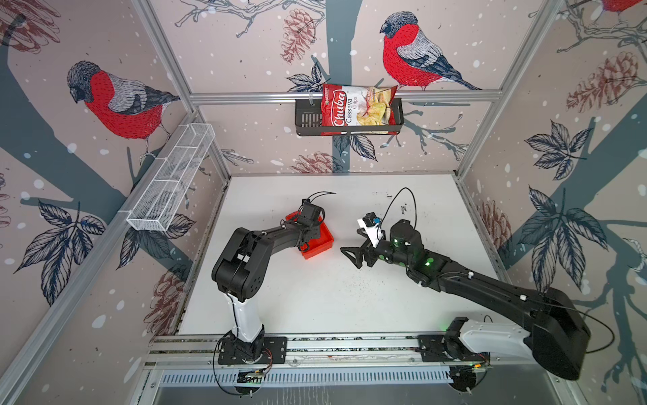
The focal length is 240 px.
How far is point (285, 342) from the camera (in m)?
0.761
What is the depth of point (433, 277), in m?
0.564
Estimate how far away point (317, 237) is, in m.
0.908
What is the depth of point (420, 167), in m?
1.261
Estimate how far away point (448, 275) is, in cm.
55.3
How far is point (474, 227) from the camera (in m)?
1.035
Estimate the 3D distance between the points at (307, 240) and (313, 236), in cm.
14.8
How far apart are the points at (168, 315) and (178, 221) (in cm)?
32.2
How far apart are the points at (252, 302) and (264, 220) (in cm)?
51.8
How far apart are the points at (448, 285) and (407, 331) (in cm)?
36.3
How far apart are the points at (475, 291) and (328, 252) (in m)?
0.552
